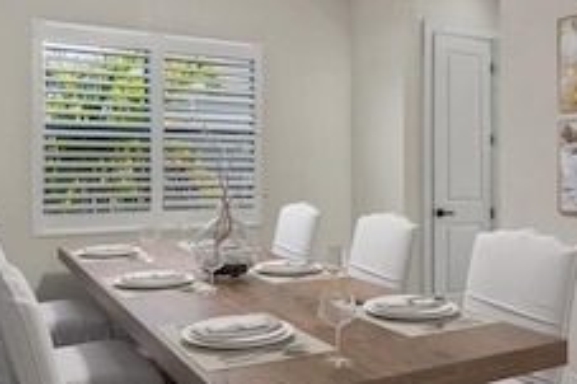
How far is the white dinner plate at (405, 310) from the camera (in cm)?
194.4
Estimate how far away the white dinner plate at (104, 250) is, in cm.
320.1
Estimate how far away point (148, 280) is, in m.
2.43
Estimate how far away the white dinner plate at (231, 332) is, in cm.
169.0
